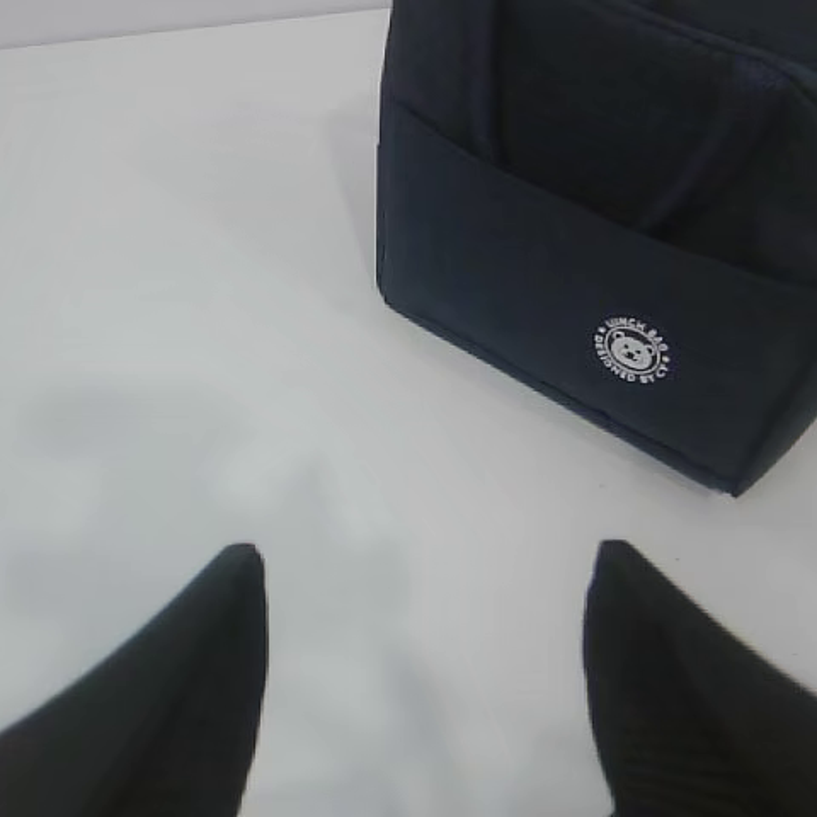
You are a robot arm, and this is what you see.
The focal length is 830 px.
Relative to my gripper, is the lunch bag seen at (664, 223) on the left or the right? Right.
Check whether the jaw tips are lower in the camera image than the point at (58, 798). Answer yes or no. No.
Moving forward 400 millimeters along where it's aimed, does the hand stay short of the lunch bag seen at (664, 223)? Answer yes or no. No.
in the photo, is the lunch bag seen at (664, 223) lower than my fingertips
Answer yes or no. No.
